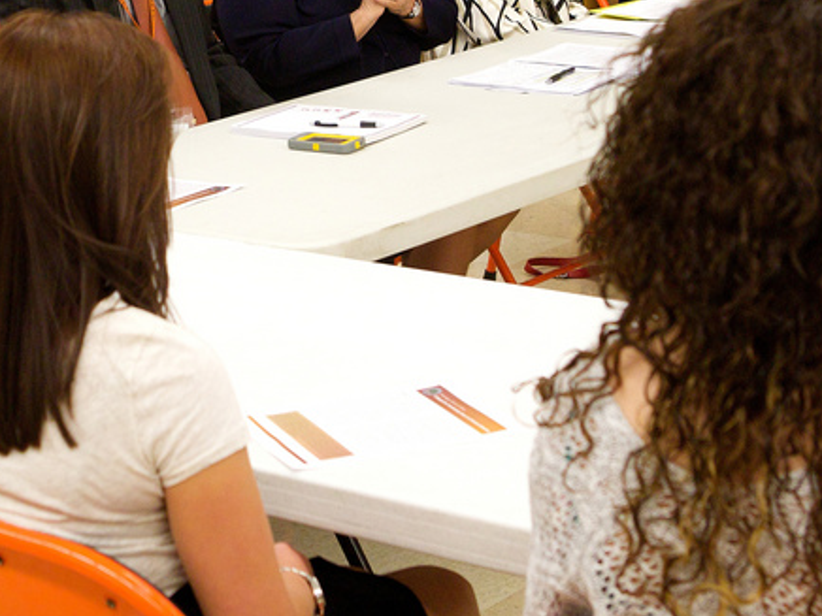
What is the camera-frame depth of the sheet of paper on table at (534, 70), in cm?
365.6
